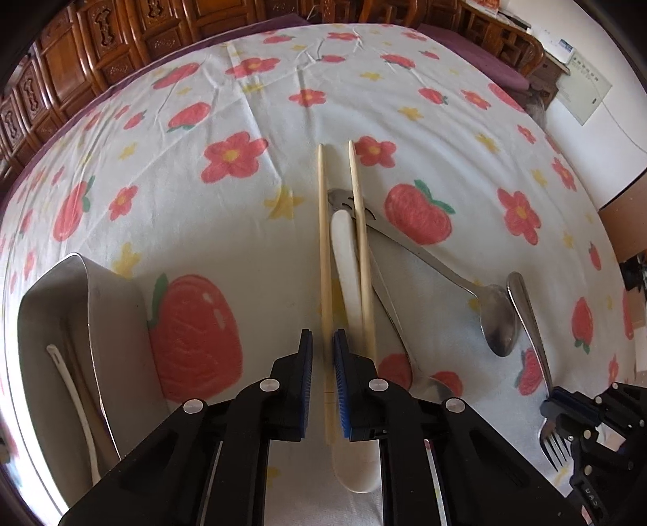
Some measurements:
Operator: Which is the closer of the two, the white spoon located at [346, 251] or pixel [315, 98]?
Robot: white spoon located at [346, 251]
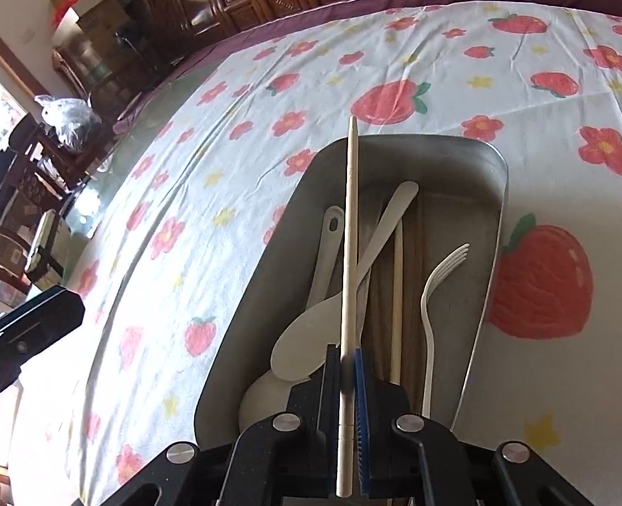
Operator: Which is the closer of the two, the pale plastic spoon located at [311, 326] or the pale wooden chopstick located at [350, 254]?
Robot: pale wooden chopstick
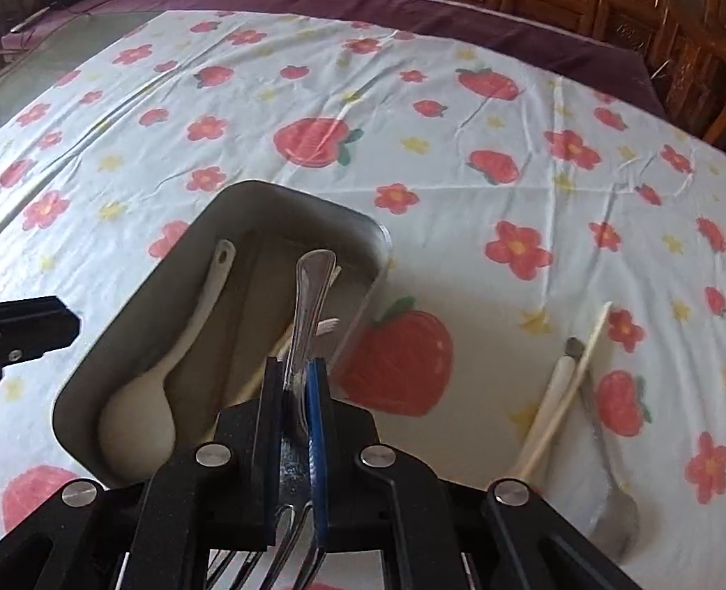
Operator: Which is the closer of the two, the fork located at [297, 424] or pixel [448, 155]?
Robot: fork located at [297, 424]
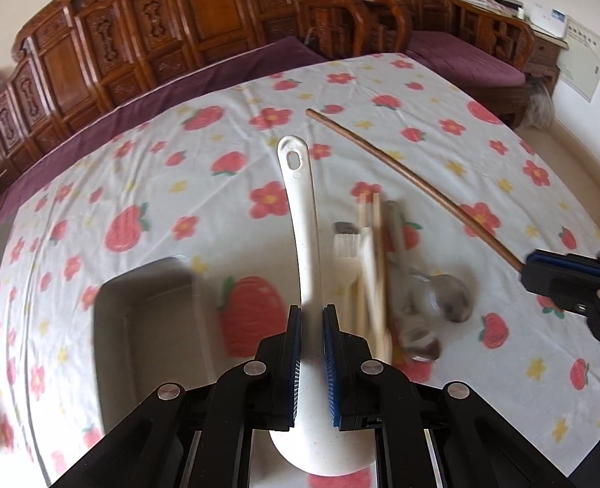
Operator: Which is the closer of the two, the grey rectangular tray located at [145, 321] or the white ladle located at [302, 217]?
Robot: white ladle
